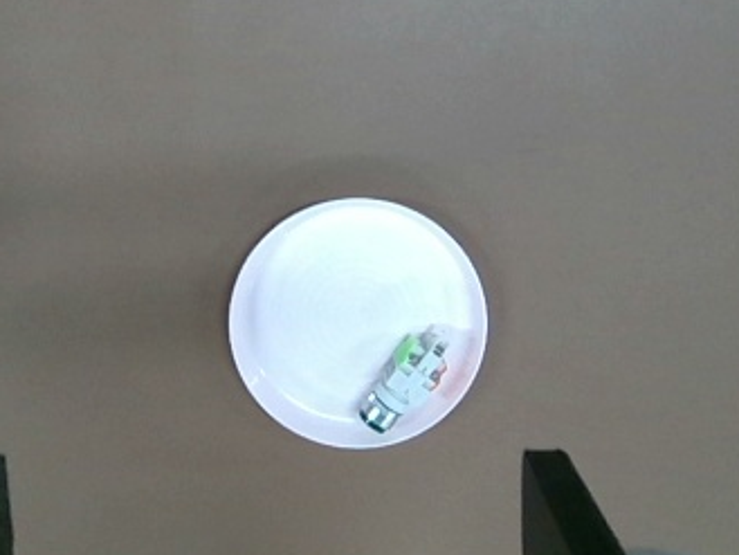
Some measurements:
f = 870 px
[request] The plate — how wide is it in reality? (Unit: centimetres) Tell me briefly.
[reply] To fit around the plate, the fingers should spread 18.3 centimetres.
